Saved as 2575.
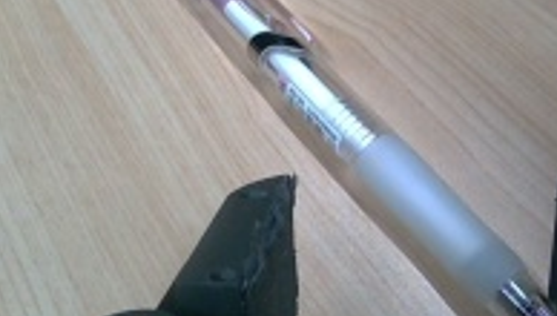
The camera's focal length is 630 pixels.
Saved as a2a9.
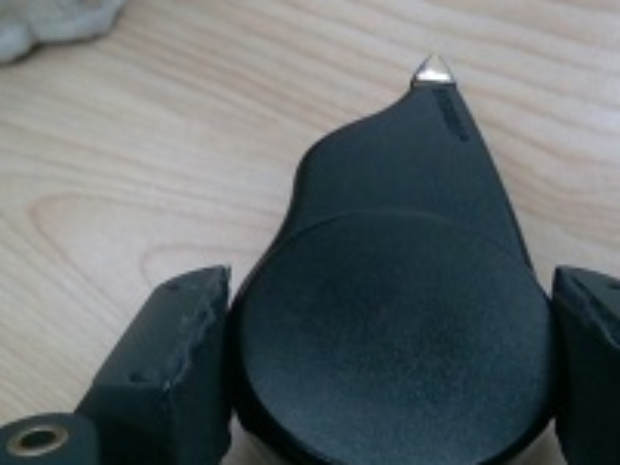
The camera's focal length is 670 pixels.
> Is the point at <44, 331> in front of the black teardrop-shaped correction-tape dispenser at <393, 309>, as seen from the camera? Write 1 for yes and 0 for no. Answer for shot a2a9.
0
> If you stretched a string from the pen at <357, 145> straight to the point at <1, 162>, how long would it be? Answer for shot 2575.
3.2 in
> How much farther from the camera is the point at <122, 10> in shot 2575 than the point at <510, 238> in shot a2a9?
3.2 in
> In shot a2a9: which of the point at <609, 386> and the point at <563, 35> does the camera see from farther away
the point at <563, 35>
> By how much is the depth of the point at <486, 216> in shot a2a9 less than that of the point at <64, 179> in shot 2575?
1.8 in
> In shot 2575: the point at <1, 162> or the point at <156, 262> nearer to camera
the point at <156, 262>
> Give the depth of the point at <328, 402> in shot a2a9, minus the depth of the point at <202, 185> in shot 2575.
-2.3 in
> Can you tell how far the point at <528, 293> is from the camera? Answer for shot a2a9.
3.5 in
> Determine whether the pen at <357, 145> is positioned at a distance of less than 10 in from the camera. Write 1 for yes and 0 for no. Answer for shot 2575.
1
